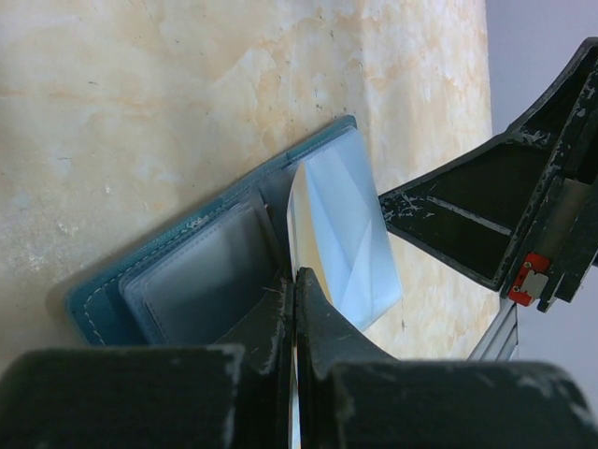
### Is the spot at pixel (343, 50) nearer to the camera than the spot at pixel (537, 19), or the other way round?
the spot at pixel (343, 50)

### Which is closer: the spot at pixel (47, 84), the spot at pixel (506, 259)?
the spot at pixel (47, 84)

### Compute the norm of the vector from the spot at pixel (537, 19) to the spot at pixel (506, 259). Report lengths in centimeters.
45.6 cm

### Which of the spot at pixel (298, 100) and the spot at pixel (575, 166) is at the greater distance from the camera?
the spot at pixel (298, 100)

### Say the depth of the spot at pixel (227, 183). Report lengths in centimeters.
14.7 cm

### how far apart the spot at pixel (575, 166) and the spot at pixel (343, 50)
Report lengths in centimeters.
12.3 cm

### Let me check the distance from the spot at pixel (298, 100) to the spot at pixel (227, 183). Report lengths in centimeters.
5.9 cm

